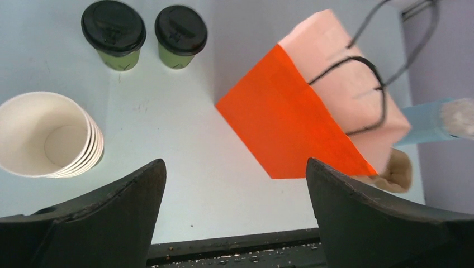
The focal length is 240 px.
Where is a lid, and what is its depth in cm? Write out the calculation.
Location: (180, 25)
Edges: (155, 30), (207, 30)
Apparent size = 207 - 155 = 52 px
Physical size ~ 8.5 cm
Distance from the camera = focal length * physical size / apparent size = 240 * 8.5 / 52 = 39.2 cm
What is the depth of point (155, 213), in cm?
13.2
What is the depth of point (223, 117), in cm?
52.3
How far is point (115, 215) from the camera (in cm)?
8.8
